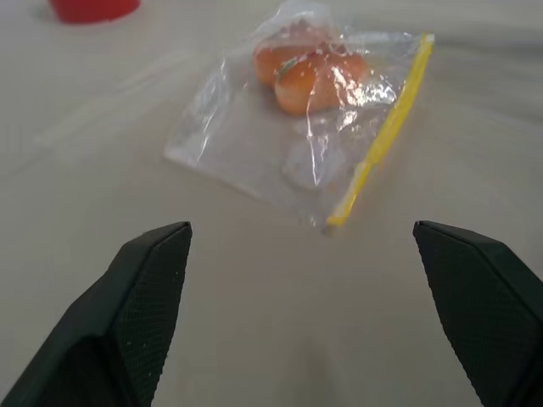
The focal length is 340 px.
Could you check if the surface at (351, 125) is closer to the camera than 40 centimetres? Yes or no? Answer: Yes
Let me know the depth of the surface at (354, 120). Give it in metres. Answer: It's roughly 0.238 metres from the lens.
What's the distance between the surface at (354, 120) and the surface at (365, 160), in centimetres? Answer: The distance is about 4.5 centimetres.
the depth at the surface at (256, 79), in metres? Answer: That's 0.289 metres.
